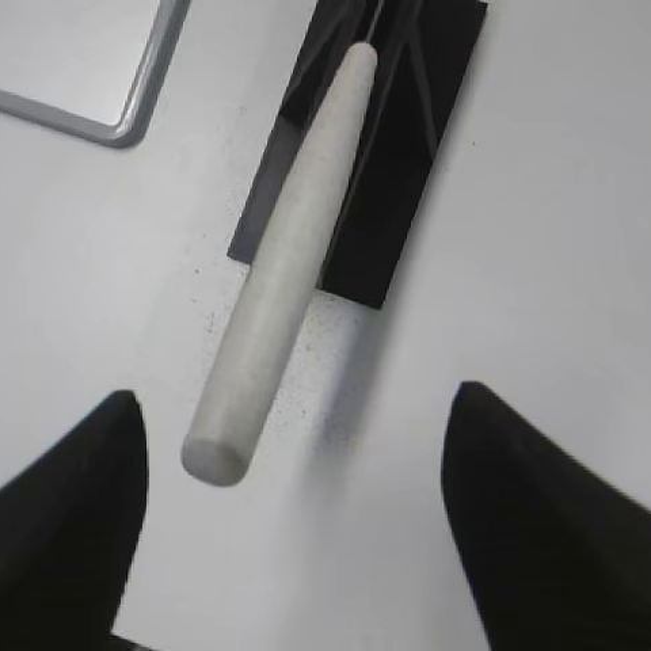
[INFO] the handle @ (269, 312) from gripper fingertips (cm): 5
